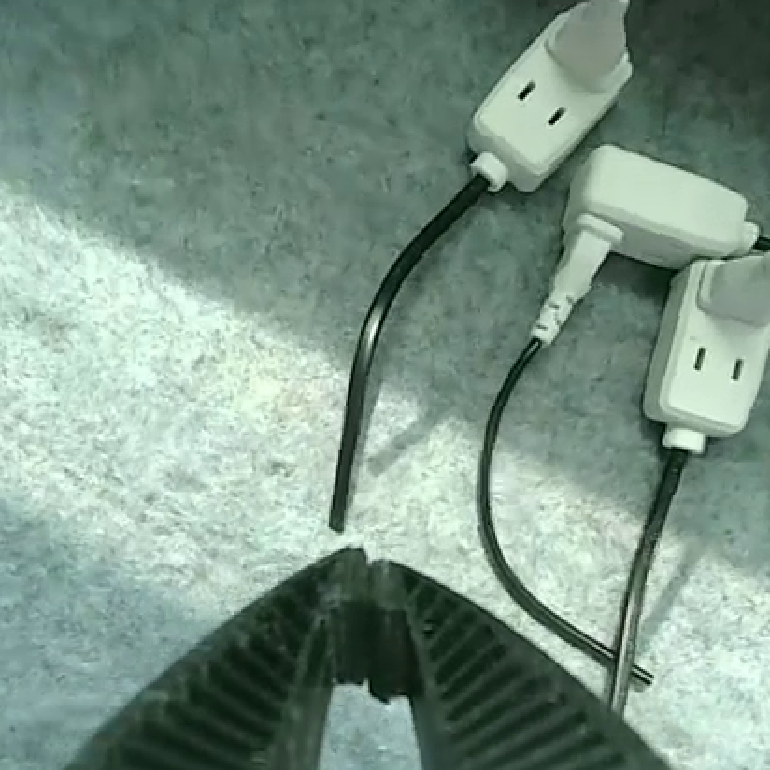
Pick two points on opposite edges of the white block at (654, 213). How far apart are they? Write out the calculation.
Real span ≈ 5.7 cm
Endpoints: (570, 184), (751, 246)
Span in the image = √((751 − 570)² + (246 − 184)²) = 191 px
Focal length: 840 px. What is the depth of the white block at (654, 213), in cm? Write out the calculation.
Distance from the camera = focal length × real span ÷ span in the image = 840 × 5.7 ÷ 191 = 25.1 cm
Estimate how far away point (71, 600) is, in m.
0.240
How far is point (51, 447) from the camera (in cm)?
24.3
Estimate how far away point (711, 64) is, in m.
0.277
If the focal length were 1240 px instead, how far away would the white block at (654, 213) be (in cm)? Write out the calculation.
Distance from the camera = focal length × real span ÷ span in the image = 1240 × 5.7 ÷ 191 = 37.0 cm
